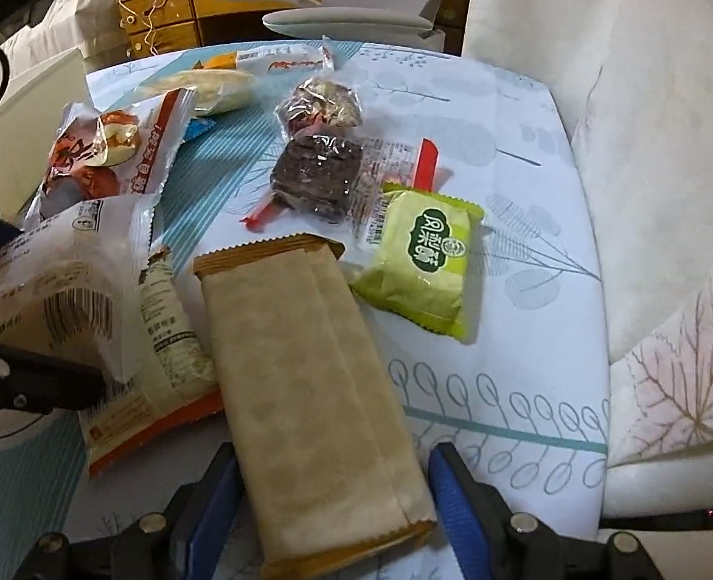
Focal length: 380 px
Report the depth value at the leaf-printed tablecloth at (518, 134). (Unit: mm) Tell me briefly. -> Close to 242 mm.
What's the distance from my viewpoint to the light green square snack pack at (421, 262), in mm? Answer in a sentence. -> It's 143 mm away.
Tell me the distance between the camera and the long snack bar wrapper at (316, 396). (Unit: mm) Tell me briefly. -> Maybe 110 mm.
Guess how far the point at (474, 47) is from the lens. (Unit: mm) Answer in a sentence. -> It's about 339 mm away.
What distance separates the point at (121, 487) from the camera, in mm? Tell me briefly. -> 104 mm from the camera.
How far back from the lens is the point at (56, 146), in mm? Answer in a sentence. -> I'd estimate 153 mm.
